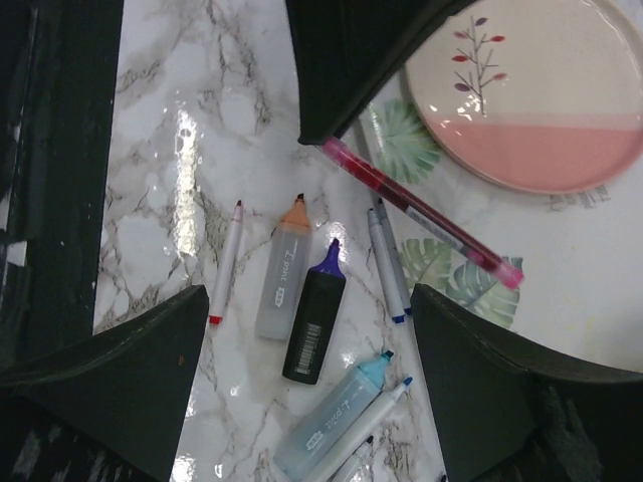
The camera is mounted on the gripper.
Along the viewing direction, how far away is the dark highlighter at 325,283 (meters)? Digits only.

0.266

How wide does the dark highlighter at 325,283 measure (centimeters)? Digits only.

2.6

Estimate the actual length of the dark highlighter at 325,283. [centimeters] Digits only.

9.9

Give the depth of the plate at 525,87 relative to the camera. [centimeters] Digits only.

31.4

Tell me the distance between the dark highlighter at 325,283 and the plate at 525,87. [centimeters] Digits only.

22.7

